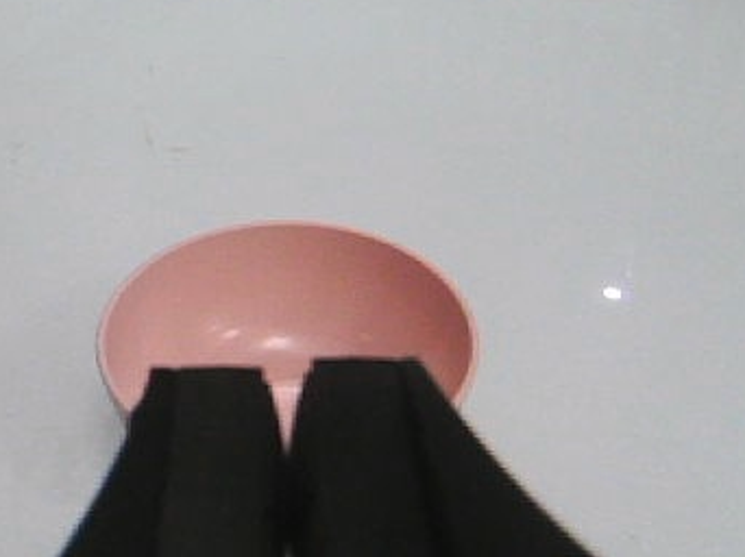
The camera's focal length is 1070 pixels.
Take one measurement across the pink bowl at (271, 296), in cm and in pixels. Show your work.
Real size ≈ 13.2 cm
Edges: (101, 327), (473, 327)
Size in pixels = 473 − 101 = 372 px
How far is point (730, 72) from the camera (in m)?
0.69
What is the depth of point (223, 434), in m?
0.10
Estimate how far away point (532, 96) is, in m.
0.66
